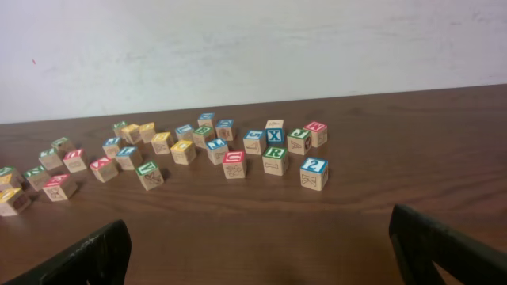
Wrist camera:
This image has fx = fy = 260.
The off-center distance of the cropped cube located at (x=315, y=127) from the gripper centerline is 10.5 cm right.
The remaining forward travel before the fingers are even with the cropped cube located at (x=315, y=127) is 32.9 cm.
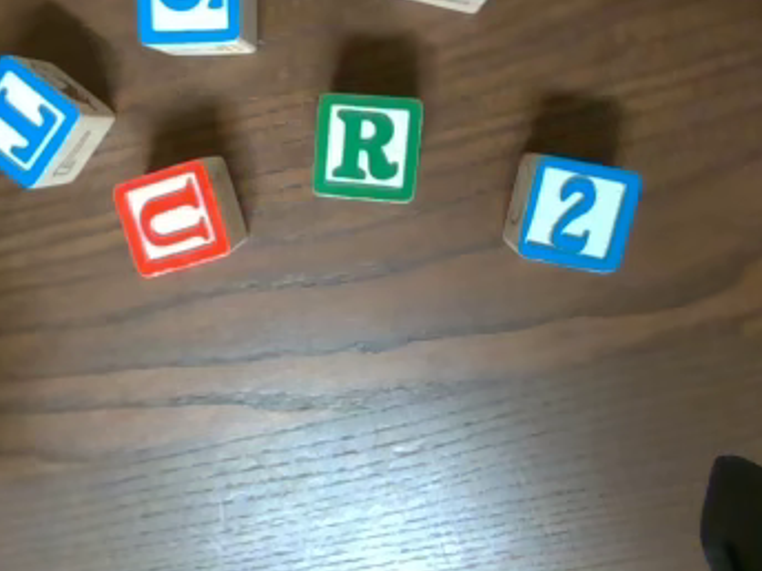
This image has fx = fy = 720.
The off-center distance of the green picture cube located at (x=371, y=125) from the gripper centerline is 1.6 cm right.
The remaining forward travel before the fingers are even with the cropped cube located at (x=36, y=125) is 14.5 cm.
